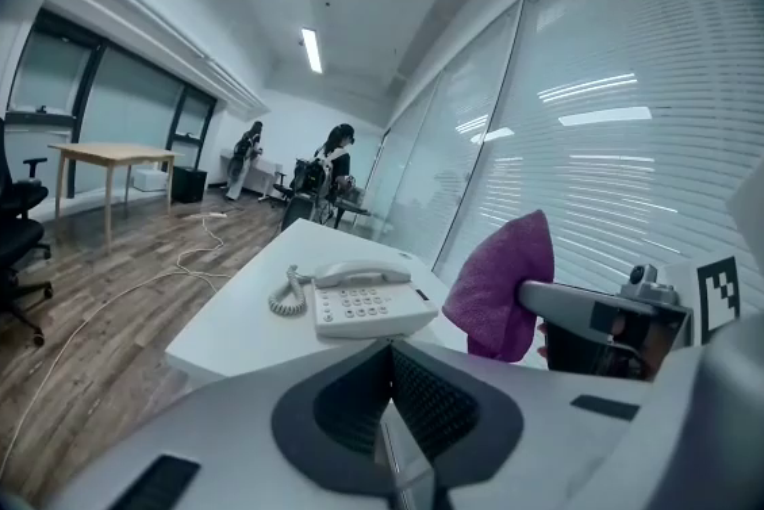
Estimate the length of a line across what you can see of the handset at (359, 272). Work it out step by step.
Actual size ≈ 19.5 cm
Endpoints: (313, 276), (406, 269)
Size in the image = √((406 − 313)² + (276 − 269)²) = 93 px
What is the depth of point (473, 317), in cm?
15.4
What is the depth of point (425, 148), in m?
1.49
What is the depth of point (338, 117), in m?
4.06
